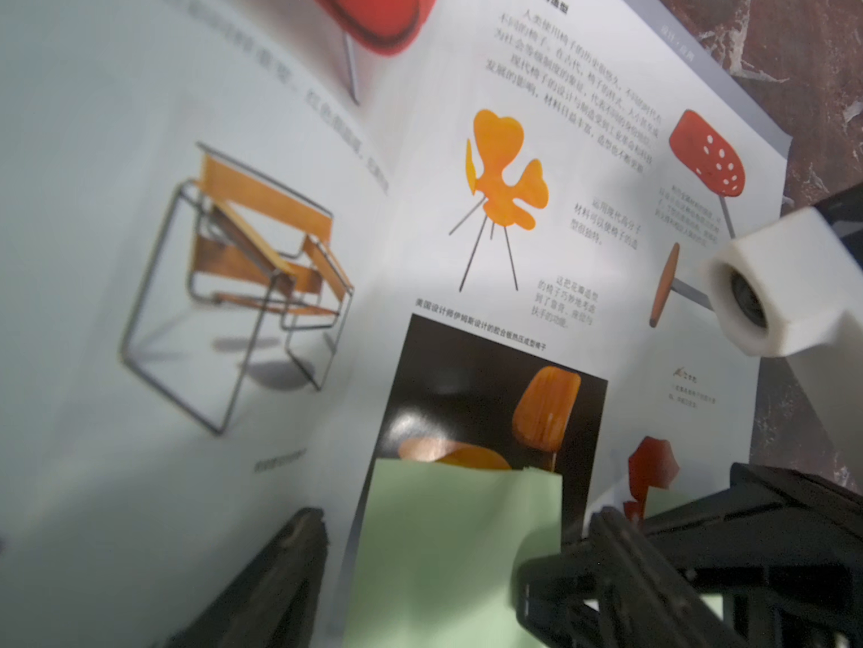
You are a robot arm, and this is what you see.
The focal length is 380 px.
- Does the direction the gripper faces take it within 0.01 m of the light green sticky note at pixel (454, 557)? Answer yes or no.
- No.
